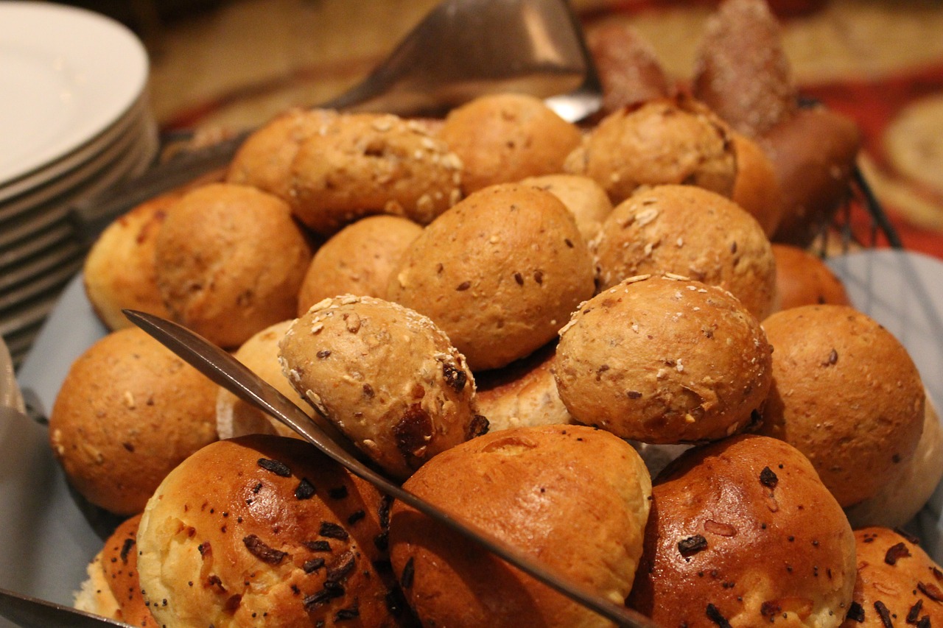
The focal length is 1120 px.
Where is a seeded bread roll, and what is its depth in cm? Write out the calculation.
Position in the image: (664, 362)
Edge pixels: (556, 356), (770, 366)
Apparent span = √((770 − 556)² + (366 − 356)²) = 214 px
Actual span ≈ 6.7 cm
Depth = focal length × actual span / apparent span = 1120 × 6.7 / 214 = 35.1 cm
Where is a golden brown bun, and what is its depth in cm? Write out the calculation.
Position in the image: (529, 514)
Edge pixels: (395, 573), (650, 480)
Apparent span = √((650 − 395)² + (573 − 480)²) = 271 px
Actual span ≈ 7.8 cm
Depth = focal length × actual span / apparent span = 1120 × 7.8 / 271 = 32.2 cm
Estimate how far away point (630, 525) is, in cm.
32.4
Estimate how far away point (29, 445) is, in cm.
43.5
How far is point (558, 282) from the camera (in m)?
0.387
